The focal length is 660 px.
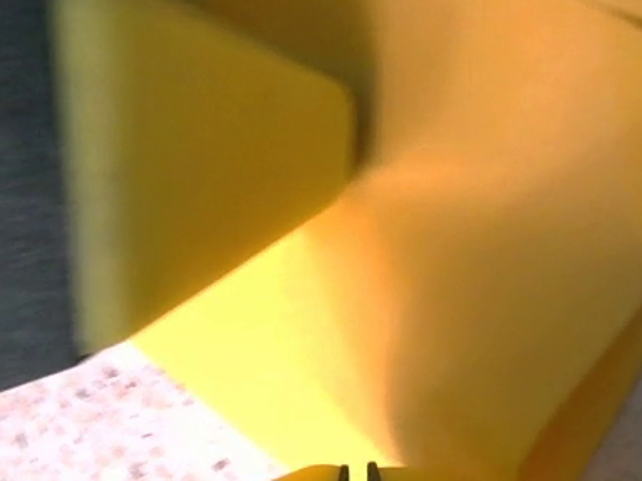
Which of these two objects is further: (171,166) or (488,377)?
(488,377)

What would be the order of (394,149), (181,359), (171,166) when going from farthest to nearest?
(181,359) → (394,149) → (171,166)

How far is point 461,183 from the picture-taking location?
80mm

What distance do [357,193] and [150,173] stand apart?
36 millimetres

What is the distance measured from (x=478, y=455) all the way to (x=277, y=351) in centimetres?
3.8

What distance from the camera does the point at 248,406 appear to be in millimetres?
120

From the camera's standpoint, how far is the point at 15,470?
205 millimetres

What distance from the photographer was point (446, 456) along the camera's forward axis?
94 mm

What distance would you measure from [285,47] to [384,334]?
0.043 metres

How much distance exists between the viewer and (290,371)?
0.111 meters

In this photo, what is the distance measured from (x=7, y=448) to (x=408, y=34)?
0.187m

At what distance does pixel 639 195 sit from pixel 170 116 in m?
0.048

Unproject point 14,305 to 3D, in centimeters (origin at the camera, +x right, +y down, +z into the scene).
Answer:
(-2.9, 0.6, 6.2)

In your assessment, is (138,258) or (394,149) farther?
(394,149)

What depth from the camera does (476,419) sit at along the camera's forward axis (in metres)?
0.088

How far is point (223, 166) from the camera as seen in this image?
68 mm

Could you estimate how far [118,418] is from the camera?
15.3cm

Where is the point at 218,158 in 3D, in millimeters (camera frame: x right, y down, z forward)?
(-10, -8, 67)

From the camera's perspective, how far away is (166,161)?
6.2 centimetres

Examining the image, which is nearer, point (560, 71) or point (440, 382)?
point (560, 71)

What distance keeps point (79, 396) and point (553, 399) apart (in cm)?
12.2

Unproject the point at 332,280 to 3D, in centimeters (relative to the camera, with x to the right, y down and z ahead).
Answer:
(0.2, 0.6, 9.9)

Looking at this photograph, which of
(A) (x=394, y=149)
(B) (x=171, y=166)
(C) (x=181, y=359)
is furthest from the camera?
(C) (x=181, y=359)
